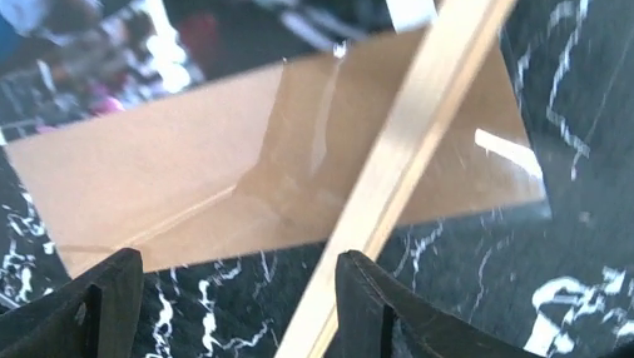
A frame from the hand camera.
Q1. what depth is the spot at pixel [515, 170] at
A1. Looks like 22.0 cm.

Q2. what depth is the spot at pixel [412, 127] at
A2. Looks like 22.4 cm.

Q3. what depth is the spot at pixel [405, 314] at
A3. Looks like 9.5 cm.

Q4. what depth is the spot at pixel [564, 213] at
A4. Looks like 21.8 cm.

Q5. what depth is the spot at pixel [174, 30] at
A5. Looks like 25.4 cm.

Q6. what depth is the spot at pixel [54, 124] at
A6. Looks like 31.2 cm.

